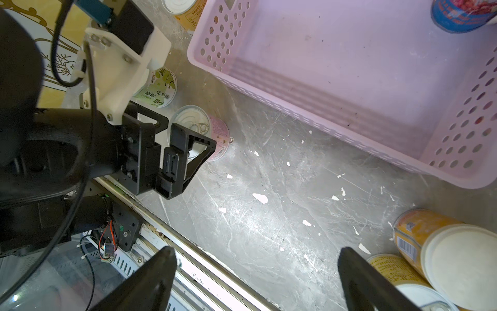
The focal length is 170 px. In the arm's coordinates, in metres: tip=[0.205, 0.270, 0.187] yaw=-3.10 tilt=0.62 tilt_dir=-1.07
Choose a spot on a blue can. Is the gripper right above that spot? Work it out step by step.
Blue can: at (458, 16)
Spot straight below the gripper: (289, 201)
Offset right in the image ≈ 0.199 m
Offset up in the image ≈ 0.212 m
Image right, in the arm's axes = (cos(yaw), sin(yaw)) = (cos(-3.10), sin(-3.10)) = (-0.999, -0.042)
Image up, in the arm's axes = (-sin(yaw), cos(yaw)) = (0.042, -0.999)
Move = offset right × image right + offset up × image up = 0.199 × (-0.999, -0.042) + 0.212 × (0.042, -0.999) = (-0.190, -0.220) m
Goal = tip + move = (0.205, 0.270) + (-0.190, -0.220) = (0.015, 0.050) m
Distance to move = √((-0.190)² + (-0.220)²) = 0.291 m
Lined up (within 0.02 m)? 0.291 ≥ 0.02, so no
